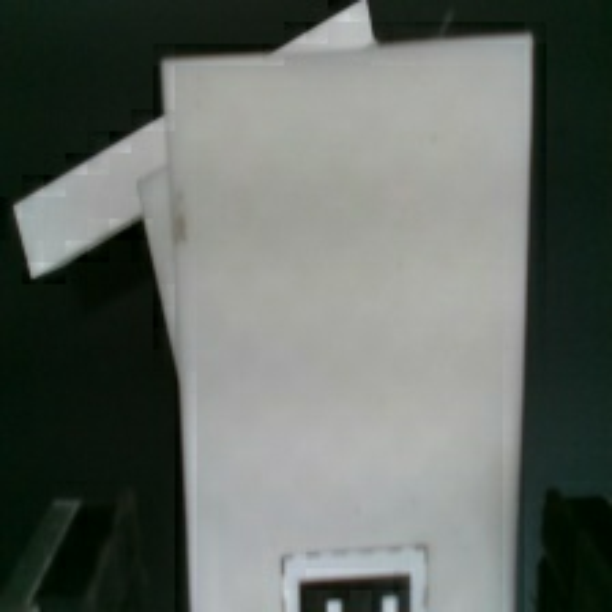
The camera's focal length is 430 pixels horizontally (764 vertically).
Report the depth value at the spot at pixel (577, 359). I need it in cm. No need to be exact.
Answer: 25
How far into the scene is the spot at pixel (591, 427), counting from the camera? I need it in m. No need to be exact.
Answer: 0.25
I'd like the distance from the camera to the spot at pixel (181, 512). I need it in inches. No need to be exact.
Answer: 10
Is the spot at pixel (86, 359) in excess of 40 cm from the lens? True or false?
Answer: false
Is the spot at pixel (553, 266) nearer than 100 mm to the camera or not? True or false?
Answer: false
